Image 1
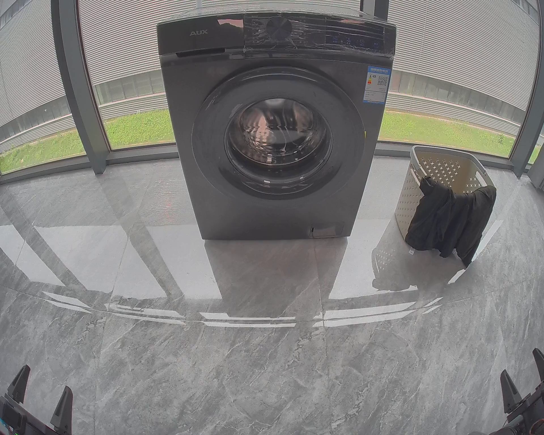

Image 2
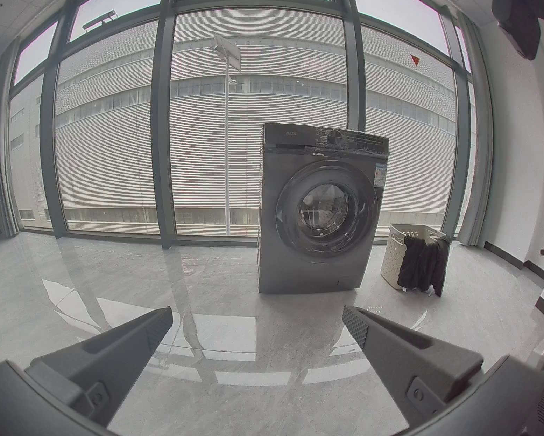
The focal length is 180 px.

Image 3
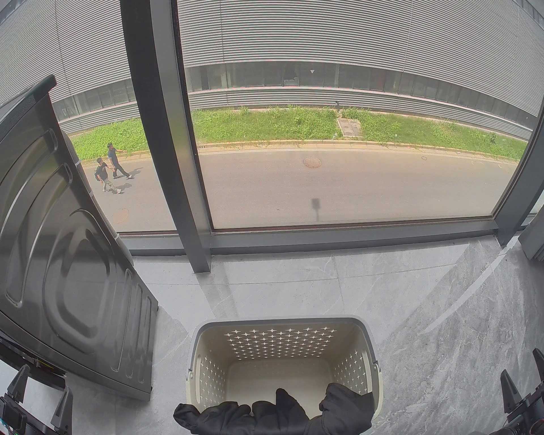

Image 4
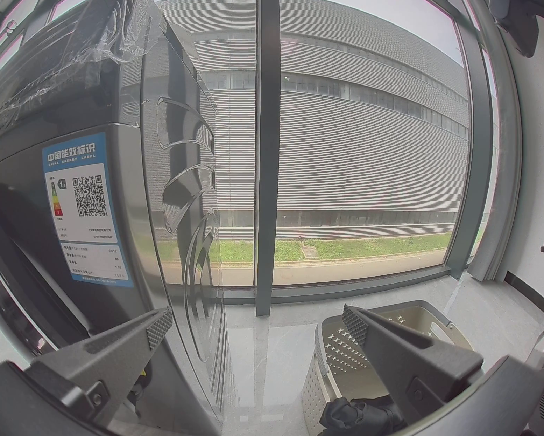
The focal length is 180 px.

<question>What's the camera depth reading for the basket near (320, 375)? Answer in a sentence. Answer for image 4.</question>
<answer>The depth of the basket near (320, 375) is 0.289 m.</answer>
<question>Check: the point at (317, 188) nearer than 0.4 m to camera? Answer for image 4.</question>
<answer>No.</answer>
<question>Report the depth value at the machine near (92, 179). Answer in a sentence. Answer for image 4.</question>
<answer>In camera coordinates, the machine near (92, 179) has a depth of 0.084 m.</answer>
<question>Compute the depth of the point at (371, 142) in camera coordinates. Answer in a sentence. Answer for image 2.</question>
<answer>From the lens, the point at (371, 142) is about 0.724 m away.</answer>
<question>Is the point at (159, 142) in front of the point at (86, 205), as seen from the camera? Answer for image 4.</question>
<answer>No.</answer>
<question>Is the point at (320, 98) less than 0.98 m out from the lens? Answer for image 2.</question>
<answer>No.</answer>
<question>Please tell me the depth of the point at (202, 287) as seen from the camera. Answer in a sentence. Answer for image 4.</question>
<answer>From the lens, the point at (202, 287) is about 0.284 m away.</answer>
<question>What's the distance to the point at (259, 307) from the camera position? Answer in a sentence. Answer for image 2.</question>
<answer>The distance between the lens and the point at (259, 307) is 0.838 m.</answer>
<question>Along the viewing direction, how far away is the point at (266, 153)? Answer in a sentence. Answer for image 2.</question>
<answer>In camera coordinates, the point at (266, 153) has a depth of 0.702 m.</answer>
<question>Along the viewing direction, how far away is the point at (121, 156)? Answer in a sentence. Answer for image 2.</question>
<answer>The scene depth at the point at (121, 156) is 1.195 m.</answer>
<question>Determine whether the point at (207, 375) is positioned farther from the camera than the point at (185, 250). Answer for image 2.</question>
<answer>No.</answer>
